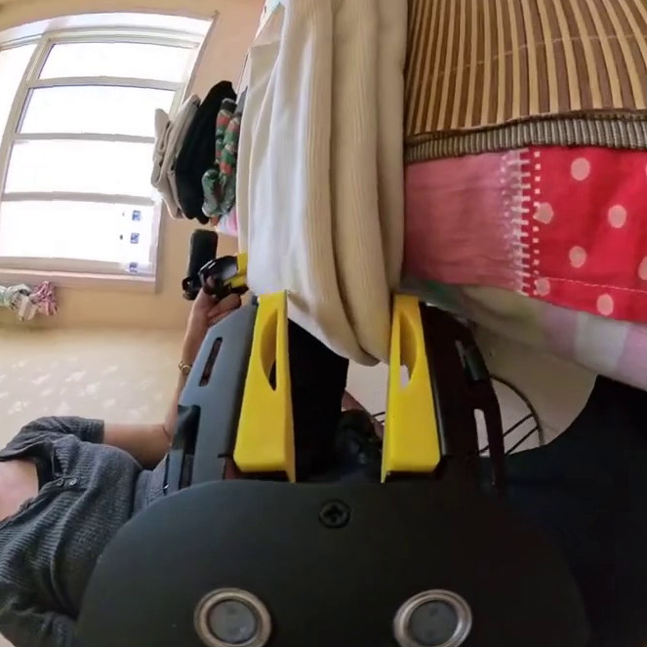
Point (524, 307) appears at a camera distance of 0.100 m.
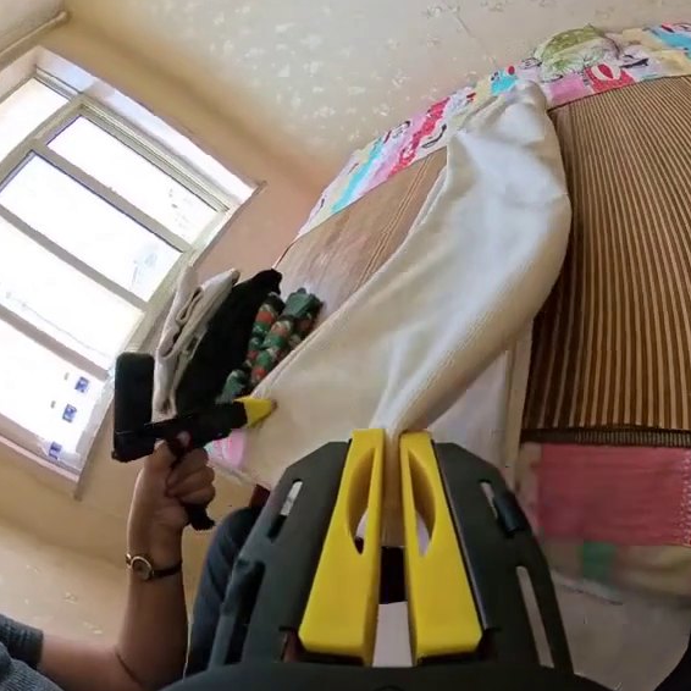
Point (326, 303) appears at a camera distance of 0.718 m.
